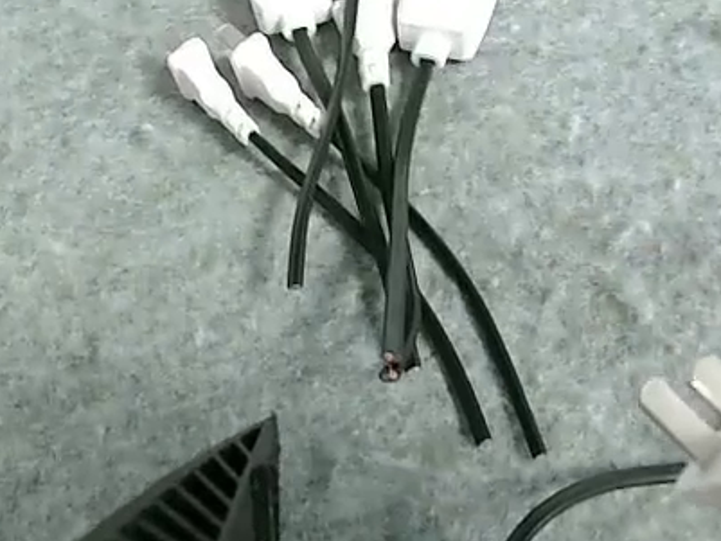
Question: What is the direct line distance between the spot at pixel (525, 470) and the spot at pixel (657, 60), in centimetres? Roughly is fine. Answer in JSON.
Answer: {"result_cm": 14}

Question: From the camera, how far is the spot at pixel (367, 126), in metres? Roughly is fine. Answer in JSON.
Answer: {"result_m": 0.28}

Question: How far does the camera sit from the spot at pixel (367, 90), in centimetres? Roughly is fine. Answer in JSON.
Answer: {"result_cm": 27}

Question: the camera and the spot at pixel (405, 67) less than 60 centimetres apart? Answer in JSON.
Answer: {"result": true}

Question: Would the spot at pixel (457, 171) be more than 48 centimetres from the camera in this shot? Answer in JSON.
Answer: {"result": false}

